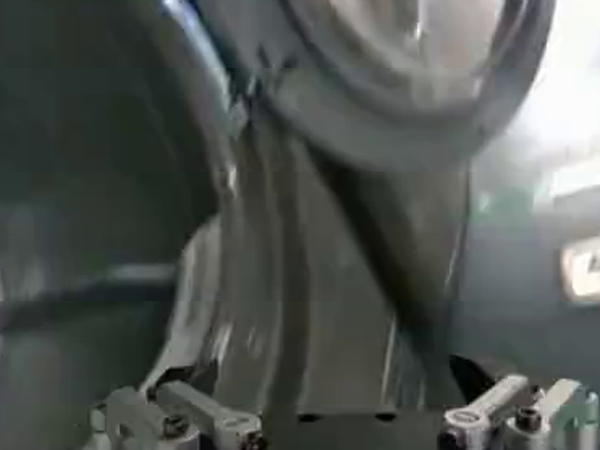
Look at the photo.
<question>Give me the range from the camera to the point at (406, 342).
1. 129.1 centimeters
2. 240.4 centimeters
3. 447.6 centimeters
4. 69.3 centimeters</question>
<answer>4. 69.3 centimeters</answer>
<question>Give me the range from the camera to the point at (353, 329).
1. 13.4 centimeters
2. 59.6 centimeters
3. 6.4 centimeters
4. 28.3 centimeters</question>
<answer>2. 59.6 centimeters</answer>
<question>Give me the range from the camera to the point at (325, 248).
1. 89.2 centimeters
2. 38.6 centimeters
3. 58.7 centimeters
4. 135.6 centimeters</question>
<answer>3. 58.7 centimeters</answer>
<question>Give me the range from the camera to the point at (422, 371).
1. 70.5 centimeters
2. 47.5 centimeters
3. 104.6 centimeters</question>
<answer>1. 70.5 centimeters</answer>
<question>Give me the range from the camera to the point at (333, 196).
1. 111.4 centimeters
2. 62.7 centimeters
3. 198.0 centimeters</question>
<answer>2. 62.7 centimeters</answer>
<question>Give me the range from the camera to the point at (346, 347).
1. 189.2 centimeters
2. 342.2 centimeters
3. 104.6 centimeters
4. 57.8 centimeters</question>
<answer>4. 57.8 centimeters</answer>
